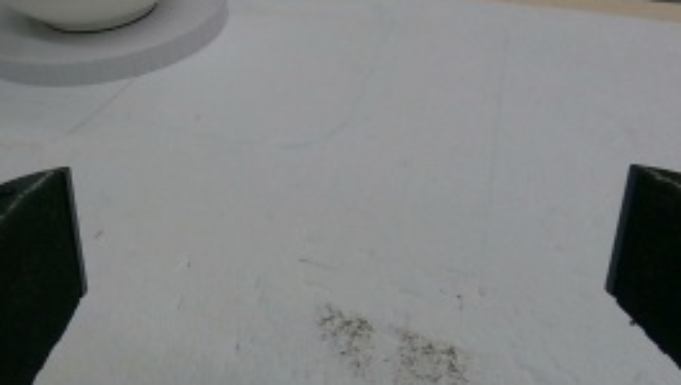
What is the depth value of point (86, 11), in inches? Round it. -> Roughly 12 inches.
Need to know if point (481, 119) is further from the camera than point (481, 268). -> yep
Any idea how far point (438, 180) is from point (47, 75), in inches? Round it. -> Somewhere around 9 inches.
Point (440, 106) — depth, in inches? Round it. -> Approximately 12 inches.
